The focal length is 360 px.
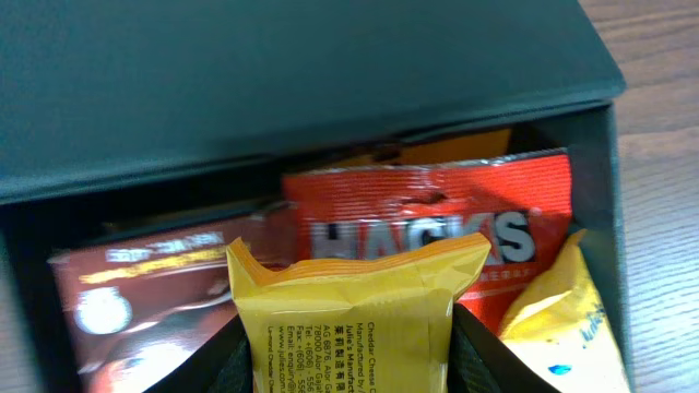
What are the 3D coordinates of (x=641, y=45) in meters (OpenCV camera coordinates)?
(0.172, -0.090, 0.209)

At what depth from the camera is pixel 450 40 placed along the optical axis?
0.116 metres

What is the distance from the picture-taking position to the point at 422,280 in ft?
0.228

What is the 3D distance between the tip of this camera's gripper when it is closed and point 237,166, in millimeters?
55

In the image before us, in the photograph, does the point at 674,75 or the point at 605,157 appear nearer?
the point at 605,157

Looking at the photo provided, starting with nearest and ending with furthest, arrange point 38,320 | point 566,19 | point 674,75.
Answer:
point 38,320 < point 566,19 < point 674,75

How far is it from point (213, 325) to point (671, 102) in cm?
27.9

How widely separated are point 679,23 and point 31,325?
0.337 meters

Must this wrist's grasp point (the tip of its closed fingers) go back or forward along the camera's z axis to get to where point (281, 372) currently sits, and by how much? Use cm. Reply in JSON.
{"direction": "back", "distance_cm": 2.4}

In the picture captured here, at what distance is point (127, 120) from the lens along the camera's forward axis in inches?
3.85

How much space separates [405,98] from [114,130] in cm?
8.3

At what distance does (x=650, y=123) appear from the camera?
8.46 inches

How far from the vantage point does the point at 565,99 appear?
0.115 metres

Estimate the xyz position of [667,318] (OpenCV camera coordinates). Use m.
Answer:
(0.208, 0.080, 0.231)

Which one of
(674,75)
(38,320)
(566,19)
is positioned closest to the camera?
(38,320)

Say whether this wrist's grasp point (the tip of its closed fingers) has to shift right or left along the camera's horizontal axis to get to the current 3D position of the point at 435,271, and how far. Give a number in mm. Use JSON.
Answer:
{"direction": "right", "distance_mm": 17}

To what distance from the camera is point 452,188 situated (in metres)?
0.138

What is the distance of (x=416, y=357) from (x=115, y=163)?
0.090 metres

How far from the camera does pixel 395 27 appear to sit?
116 millimetres

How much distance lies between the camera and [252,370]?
2.91 inches

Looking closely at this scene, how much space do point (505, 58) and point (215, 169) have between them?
0.322 feet

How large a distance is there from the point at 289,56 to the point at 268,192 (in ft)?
0.167

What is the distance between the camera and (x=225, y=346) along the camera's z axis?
6.9cm

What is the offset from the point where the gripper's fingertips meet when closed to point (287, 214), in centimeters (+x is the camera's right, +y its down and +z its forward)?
(-2.2, -2.8, 3.1)

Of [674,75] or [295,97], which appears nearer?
[295,97]

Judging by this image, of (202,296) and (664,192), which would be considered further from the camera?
(664,192)

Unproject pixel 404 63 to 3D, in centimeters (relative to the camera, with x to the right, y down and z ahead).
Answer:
(1.7, -4.2, 11.2)
